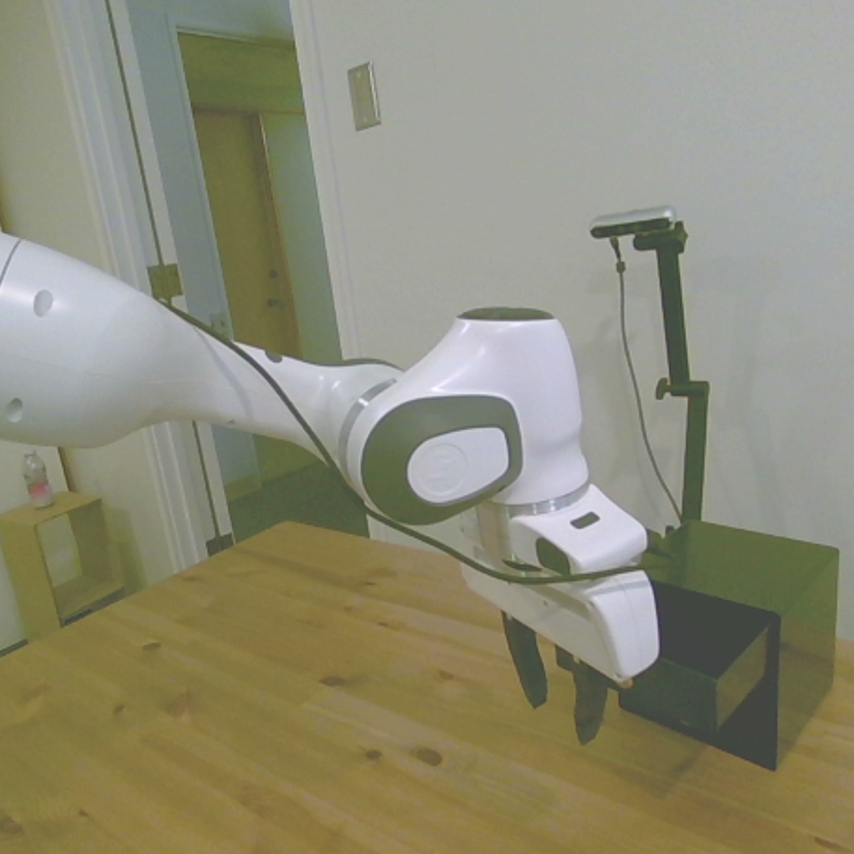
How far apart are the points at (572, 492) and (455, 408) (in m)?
0.117
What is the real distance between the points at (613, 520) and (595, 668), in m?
0.121
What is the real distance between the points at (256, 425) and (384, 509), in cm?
12.9
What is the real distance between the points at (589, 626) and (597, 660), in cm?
2.6
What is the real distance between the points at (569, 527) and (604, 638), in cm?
7.8
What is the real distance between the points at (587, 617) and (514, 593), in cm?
8.6
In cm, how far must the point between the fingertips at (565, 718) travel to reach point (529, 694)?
3.5
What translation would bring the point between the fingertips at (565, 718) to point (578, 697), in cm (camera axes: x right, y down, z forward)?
-0.1, -3.5, -5.0
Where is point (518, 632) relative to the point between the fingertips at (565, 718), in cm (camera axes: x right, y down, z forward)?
-3.9, -7.2, 0.0
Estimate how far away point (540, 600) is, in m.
0.559
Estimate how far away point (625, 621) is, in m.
0.488
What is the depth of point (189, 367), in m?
0.485
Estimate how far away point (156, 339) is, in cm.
41.5
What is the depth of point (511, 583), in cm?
59.0
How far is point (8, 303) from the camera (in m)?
0.358
